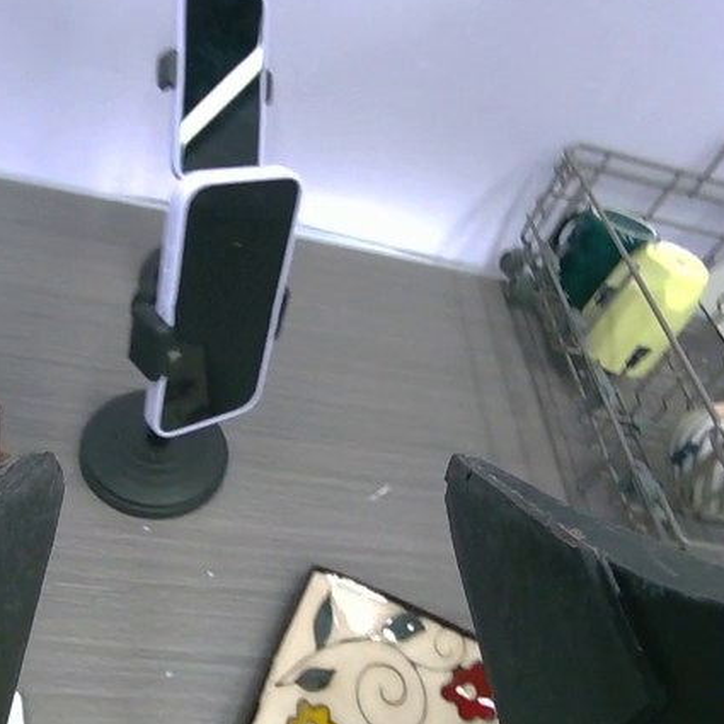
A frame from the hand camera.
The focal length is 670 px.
> Estimate how far the black phone stand at pixel <147, 474> sits to the left or right of the gripper tips. Use cm. Round it. Leave out the unit. Count left as positive.
8
> remaining gripper advance to the black phone stand at pixel <147, 474> (cm)? Round it. Leave out the unit.
18
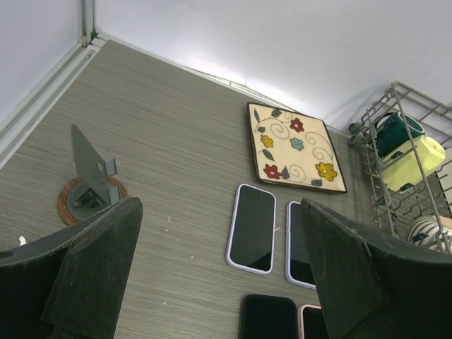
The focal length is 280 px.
> Estimate how far the black phone at pixel <267, 317> sits to the left or right of the gripper tips. Use cm. Round it. Leave out the unit. Positive means left.
-6
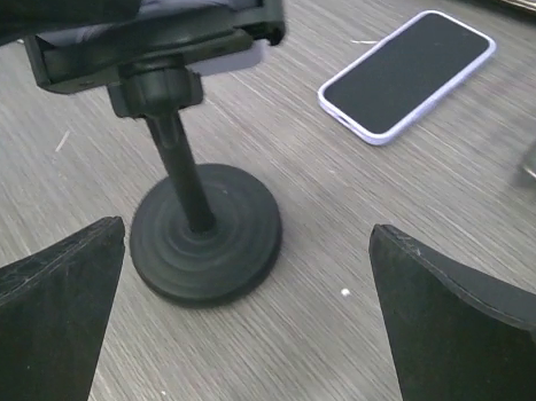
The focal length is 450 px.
> Estimate how far the stand at pixel <207, 227> sits to the left or right of the gripper tips. Use cm. Round it. Leave out the unit. Positive means left.
3
